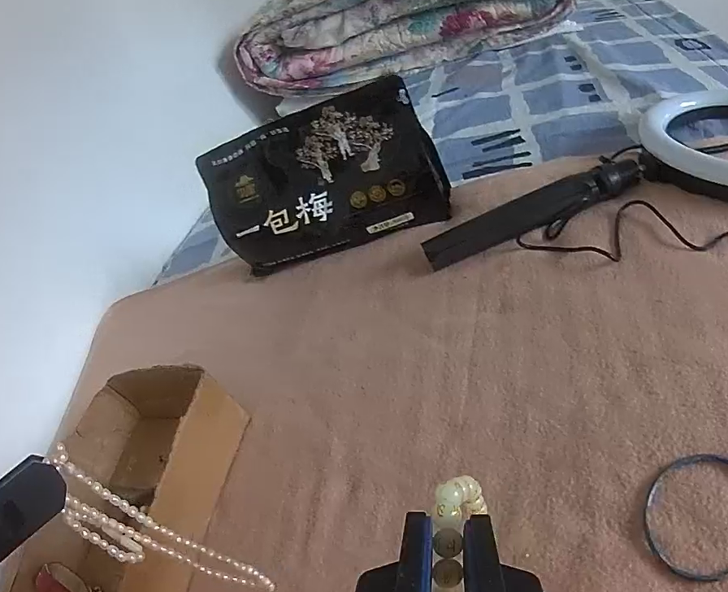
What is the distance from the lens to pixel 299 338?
0.451 m

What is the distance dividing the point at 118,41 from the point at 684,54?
1.004 m

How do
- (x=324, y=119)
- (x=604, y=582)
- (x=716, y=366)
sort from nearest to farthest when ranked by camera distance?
(x=604, y=582) → (x=716, y=366) → (x=324, y=119)

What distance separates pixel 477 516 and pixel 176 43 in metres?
1.123

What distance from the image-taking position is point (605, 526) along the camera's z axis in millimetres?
215

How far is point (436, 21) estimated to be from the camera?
0.944m

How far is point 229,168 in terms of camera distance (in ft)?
1.671

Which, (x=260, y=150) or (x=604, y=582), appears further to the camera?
(x=260, y=150)

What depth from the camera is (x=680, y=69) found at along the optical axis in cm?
61.8

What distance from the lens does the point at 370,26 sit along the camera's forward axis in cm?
98.0

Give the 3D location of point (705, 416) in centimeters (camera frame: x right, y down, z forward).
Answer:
(19.2, 6.1, 22.8)

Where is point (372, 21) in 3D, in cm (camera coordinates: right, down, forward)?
(-0.3, -59.8, 96.9)

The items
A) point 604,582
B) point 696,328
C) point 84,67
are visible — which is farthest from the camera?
point 84,67

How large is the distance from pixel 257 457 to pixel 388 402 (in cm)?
11.3

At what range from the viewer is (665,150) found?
1.282ft

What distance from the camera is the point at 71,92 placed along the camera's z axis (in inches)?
27.20

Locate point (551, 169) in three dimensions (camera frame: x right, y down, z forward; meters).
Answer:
(0.186, -0.137, 0.480)

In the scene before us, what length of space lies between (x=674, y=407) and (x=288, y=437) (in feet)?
0.893

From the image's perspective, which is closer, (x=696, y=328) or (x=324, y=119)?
(x=696, y=328)

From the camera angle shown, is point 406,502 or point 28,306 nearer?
point 406,502

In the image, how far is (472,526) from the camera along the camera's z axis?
10.6cm

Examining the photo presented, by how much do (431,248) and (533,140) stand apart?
10.20 inches

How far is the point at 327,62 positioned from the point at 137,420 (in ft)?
2.811
